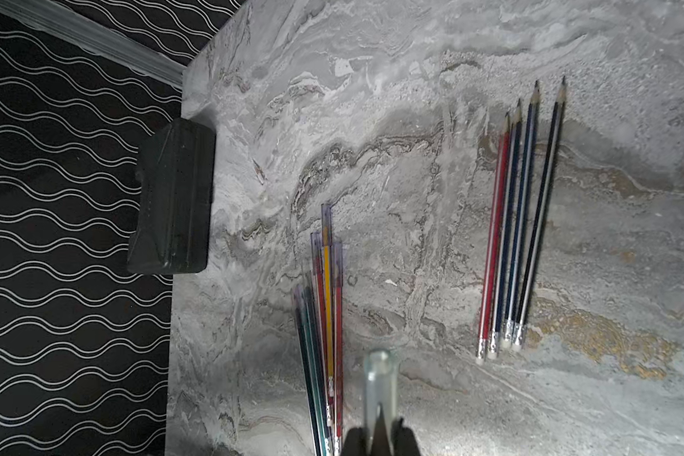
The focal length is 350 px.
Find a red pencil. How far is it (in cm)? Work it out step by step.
Pixel: (506, 137)
Edge pixels: (481, 359), (506, 114)
Apparent size = sqrt((506 - 481)^2 + (359 - 114)^2) = 246 px
Real size ≈ 18.1 cm
Distance = focal length * real size / apparent size = 350 * 18.1 / 246 = 25.8 cm
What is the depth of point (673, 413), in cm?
19.6
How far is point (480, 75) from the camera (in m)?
0.294
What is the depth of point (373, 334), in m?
0.338
